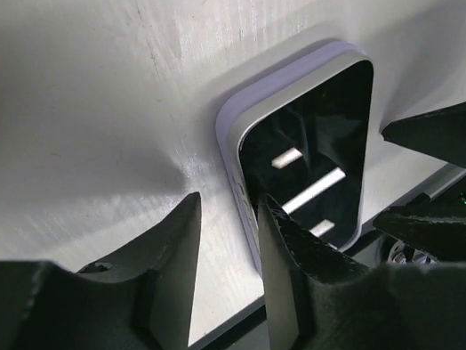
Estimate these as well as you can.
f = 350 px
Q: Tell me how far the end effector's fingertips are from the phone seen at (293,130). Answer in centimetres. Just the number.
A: 4.0
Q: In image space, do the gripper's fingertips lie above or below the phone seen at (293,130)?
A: below
